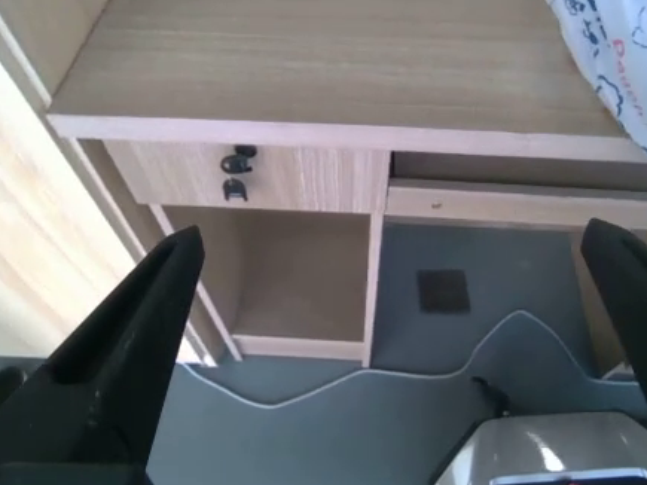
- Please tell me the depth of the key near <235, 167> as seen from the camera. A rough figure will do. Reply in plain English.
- About 457 millimeters.
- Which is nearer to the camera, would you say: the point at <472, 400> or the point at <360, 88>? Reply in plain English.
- The point at <360, 88>, I think.
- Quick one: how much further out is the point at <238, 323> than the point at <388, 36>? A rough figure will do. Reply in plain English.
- Around 426 millimeters, I think.
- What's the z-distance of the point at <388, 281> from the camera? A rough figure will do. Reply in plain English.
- Estimated at 1082 millimeters.
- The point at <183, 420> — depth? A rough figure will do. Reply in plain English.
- It's about 934 millimeters away.
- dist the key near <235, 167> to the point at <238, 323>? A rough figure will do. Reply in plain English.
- Just about 511 millimeters.
